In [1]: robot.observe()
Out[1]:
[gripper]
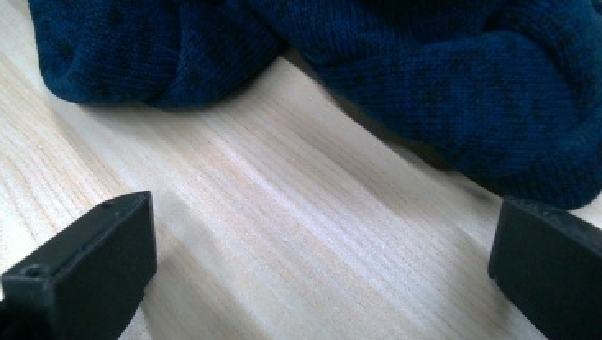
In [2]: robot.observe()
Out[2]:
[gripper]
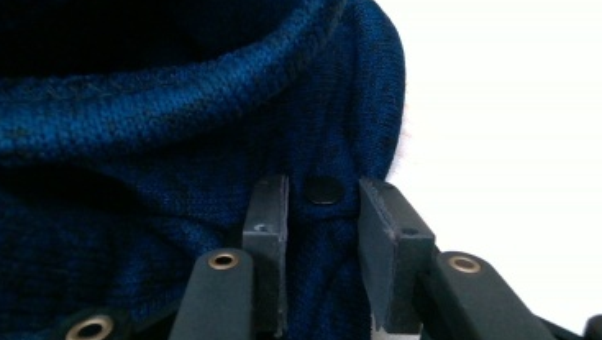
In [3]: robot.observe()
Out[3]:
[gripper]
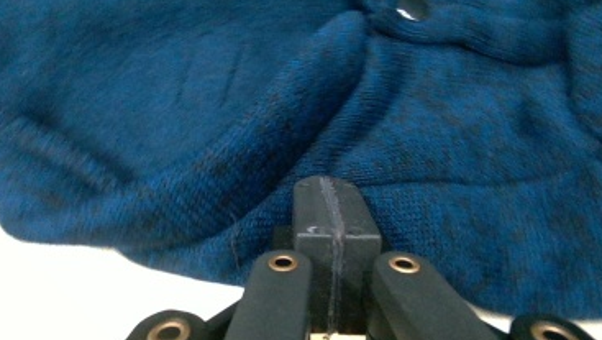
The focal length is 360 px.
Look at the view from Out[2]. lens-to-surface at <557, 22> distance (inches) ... 6.2
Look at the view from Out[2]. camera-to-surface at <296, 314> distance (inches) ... 3.4
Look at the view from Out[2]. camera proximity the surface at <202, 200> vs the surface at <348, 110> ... surface at <202, 200>
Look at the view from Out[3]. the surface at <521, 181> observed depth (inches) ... 3.9
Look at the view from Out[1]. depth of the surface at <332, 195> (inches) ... 4.3
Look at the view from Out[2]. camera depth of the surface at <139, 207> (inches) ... 3.7
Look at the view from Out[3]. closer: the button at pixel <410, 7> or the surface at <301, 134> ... surface at <301, 134>
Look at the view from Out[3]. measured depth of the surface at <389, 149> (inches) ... 4.2
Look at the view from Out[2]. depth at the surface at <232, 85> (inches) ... 3.0
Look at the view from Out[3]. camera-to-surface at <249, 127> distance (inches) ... 3.9
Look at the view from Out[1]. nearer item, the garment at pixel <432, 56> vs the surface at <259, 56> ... garment at pixel <432, 56>
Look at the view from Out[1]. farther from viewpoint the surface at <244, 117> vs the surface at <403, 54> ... surface at <244, 117>
